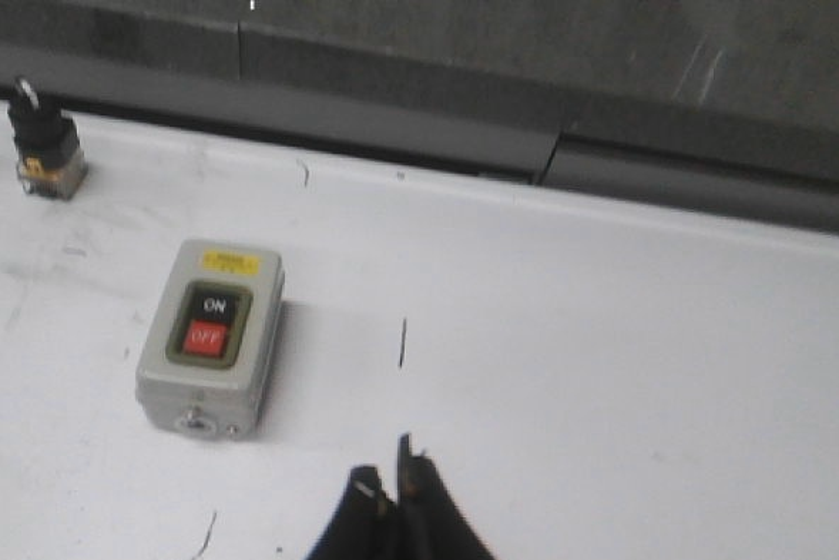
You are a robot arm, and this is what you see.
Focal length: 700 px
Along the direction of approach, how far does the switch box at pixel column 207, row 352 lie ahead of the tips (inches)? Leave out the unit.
8.3
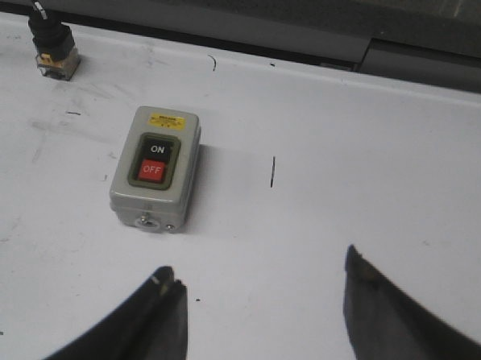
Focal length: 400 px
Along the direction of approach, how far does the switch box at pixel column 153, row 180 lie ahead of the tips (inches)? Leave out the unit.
7.5
